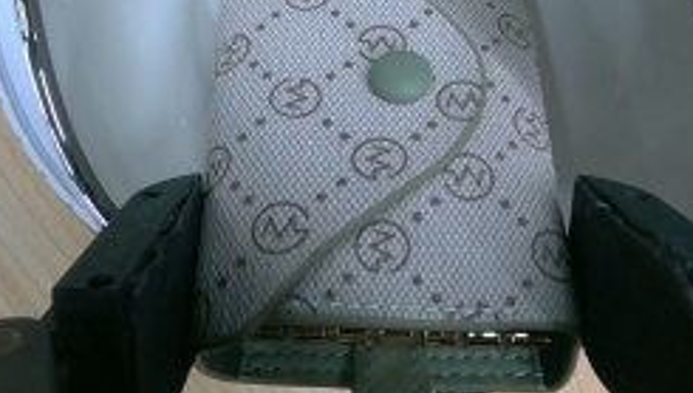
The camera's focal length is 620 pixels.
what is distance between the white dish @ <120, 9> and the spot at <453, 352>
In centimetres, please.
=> 8.8 centimetres
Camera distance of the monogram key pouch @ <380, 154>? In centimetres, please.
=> 8.9 centimetres
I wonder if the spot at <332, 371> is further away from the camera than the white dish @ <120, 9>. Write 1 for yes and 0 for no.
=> 0
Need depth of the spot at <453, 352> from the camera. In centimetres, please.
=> 8.8 centimetres
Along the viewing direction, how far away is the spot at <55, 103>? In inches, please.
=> 3.9 inches
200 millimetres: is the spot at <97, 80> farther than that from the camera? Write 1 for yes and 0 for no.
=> 0
